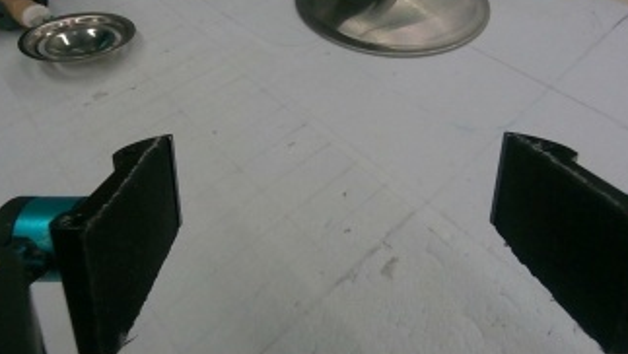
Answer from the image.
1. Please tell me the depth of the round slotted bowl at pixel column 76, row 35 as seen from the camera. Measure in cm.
Approximately 29.2 centimetres
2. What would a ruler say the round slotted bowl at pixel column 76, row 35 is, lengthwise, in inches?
Approximately 3.0 inches
